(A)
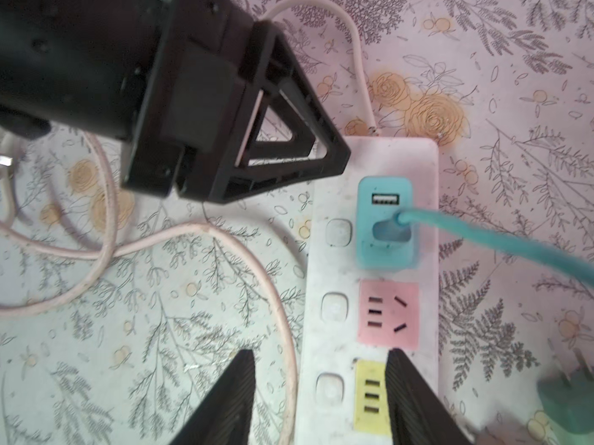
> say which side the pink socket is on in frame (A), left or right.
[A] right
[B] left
A
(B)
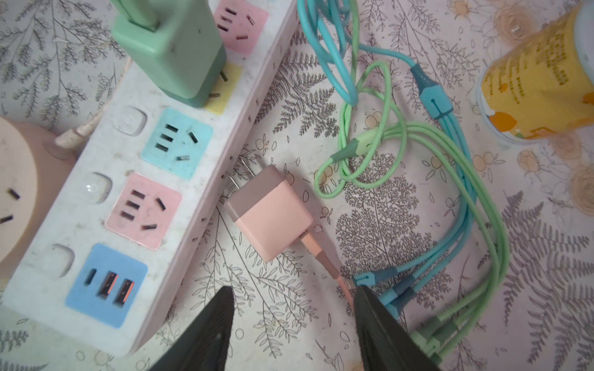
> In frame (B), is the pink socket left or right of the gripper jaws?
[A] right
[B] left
B
